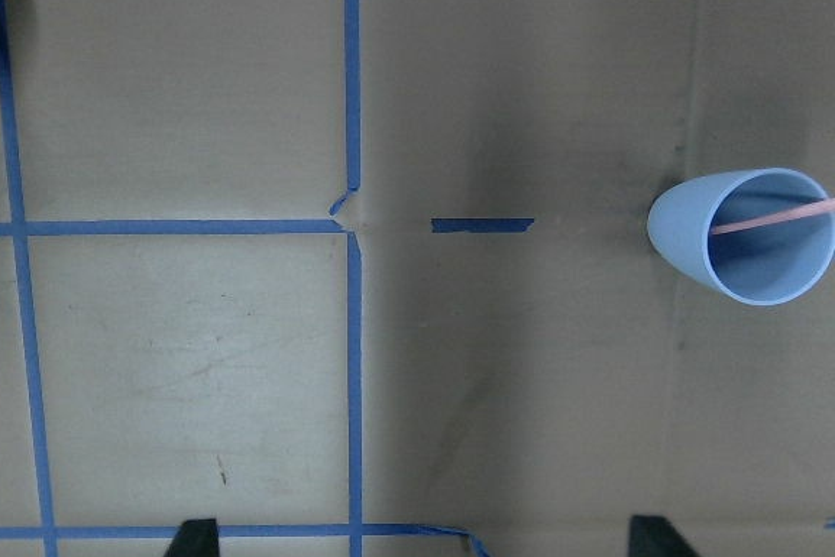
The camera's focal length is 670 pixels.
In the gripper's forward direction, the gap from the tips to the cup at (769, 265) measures 0.272 m.
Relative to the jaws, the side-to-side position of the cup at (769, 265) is 0.239 m right.
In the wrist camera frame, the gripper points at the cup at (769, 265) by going up.
